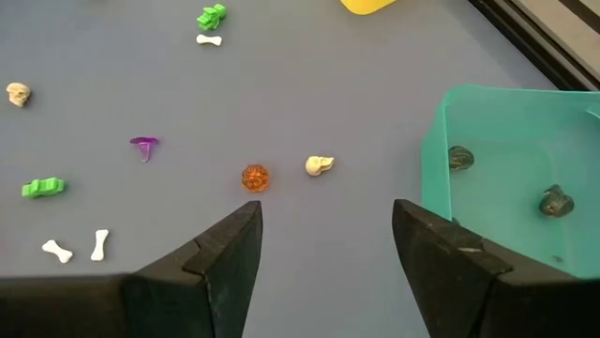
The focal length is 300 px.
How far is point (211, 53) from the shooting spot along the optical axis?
12.23 inches

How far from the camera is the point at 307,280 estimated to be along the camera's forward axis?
238 millimetres

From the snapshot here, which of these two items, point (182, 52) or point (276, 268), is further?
point (182, 52)

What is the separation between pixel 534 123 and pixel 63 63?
44.6 cm

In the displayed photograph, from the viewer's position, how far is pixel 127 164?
276 millimetres

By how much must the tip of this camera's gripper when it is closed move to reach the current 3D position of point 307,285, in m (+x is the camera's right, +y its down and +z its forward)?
(-0.004, 0.073, 0.128)

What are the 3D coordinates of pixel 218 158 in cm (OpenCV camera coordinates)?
(-7.1, -0.8, 27.4)

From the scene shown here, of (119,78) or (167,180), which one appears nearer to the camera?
(167,180)

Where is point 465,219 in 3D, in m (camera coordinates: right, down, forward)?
(0.135, 0.042, 0.246)

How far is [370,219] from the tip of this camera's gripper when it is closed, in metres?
0.152

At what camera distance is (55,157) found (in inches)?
11.11

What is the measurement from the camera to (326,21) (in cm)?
31.7

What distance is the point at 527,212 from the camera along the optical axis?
9.67 inches

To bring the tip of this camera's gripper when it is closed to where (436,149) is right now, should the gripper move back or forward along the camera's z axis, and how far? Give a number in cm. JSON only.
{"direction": "forward", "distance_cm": 11.0}

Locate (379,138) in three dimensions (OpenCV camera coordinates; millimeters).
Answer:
(72, -26, 273)

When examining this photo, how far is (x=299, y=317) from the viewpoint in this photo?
0.755 feet

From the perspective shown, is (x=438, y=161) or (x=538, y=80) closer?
(x=438, y=161)

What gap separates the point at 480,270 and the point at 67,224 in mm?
311

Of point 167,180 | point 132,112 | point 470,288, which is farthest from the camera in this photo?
point 132,112

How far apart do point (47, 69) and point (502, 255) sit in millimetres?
412

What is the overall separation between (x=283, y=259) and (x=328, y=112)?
0.137m

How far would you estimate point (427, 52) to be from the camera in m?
0.300

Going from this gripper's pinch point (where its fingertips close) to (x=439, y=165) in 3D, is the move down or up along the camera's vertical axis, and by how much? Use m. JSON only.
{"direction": "up", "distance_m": 0.020}

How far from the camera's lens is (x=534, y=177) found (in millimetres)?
254

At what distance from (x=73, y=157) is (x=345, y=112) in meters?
0.256

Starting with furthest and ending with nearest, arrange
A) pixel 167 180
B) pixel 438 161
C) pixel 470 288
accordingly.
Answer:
1. pixel 167 180
2. pixel 438 161
3. pixel 470 288
